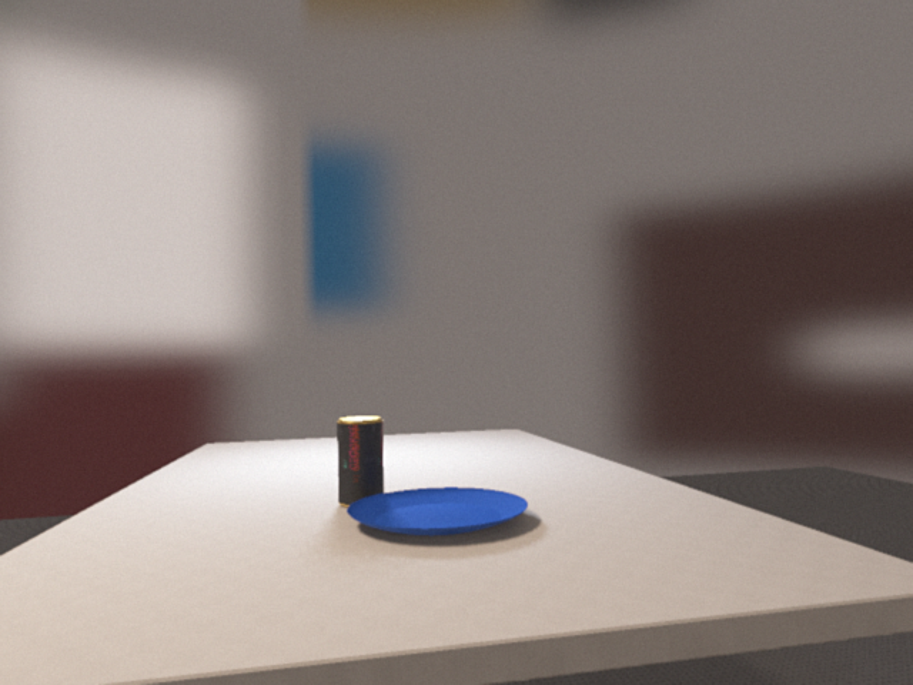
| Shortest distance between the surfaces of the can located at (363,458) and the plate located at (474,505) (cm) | 1.4 centimeters |
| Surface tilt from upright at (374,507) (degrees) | 68 degrees |
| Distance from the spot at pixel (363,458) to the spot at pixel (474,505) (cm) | 16.6 centimeters |
